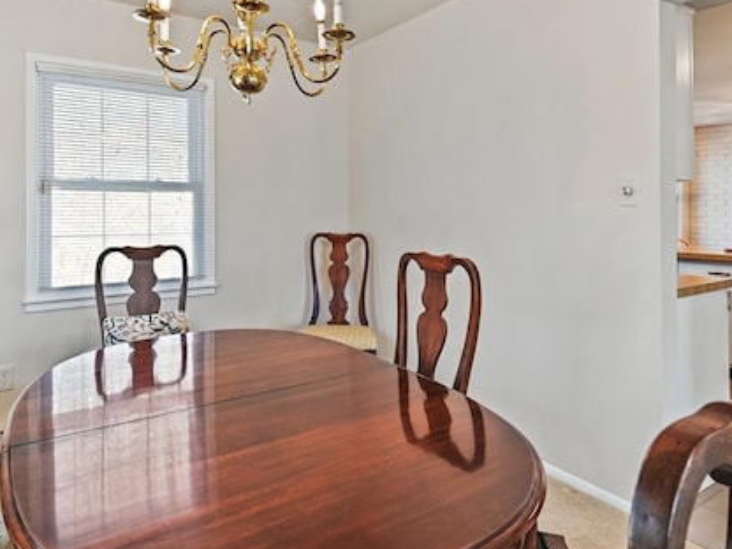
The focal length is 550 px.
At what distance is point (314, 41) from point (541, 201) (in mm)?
2058

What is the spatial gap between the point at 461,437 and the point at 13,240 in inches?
103

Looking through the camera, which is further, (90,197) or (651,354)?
(90,197)

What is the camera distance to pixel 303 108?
147 inches

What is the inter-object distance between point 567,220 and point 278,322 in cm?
201

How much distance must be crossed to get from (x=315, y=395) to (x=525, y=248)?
5.20 feet

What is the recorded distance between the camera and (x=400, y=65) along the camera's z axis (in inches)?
136

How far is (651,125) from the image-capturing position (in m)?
2.16

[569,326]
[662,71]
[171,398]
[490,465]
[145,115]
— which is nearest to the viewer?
[490,465]

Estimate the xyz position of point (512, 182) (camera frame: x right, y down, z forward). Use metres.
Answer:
(0.75, -0.48, 2.78)

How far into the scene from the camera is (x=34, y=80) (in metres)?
2.78

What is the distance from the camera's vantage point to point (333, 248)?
12.4 feet

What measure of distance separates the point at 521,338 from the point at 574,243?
0.57 metres

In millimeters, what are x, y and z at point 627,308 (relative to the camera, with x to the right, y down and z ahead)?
(1092, 138, 2327)

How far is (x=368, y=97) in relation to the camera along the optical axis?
12.3 ft

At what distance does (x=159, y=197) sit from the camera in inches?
128

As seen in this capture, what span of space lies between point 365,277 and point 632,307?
1751 mm

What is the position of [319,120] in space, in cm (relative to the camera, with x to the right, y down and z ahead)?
(-33, -110, 382)

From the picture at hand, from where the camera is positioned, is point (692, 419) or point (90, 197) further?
point (90, 197)

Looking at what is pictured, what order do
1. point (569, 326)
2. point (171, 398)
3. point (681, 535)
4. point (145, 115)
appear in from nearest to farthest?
point (681, 535) < point (171, 398) < point (569, 326) < point (145, 115)

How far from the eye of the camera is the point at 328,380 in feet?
5.54

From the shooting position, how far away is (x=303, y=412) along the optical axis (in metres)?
1.43

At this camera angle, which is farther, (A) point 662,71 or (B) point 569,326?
(B) point 569,326
